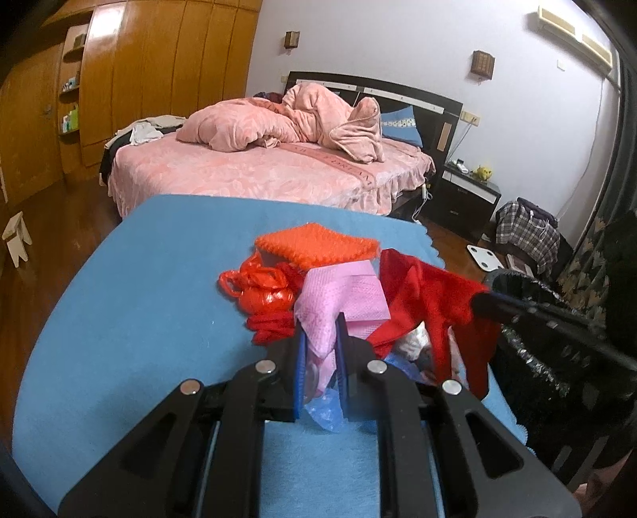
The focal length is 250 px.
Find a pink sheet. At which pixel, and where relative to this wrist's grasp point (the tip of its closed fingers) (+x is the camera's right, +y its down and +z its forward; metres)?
(342,299), offset (0.011, -0.016, -0.011)

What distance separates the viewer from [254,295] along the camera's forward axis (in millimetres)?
233

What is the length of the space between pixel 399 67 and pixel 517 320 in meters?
2.461

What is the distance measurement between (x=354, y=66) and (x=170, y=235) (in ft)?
8.320

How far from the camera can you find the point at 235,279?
10.66 inches

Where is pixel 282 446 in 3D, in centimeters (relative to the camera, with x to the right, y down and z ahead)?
(-2.9, 14.3, 14.8)

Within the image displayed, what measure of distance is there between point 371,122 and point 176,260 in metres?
1.047

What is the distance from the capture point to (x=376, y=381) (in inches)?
2.76

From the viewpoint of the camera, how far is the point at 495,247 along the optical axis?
1.638 meters

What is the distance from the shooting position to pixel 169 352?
7.48 inches

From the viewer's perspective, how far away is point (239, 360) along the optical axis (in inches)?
8.01

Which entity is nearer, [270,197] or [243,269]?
[243,269]

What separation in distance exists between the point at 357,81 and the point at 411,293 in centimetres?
252.8

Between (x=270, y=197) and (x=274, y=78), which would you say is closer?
(x=270, y=197)

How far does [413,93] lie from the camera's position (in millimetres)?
1683

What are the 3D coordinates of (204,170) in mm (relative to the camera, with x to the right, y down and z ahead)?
(-366, -287, 670)

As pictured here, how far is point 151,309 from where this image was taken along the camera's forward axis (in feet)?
0.728

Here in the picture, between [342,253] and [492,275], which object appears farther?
[492,275]

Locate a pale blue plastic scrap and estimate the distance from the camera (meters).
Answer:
(325, 411), 0.153 meters
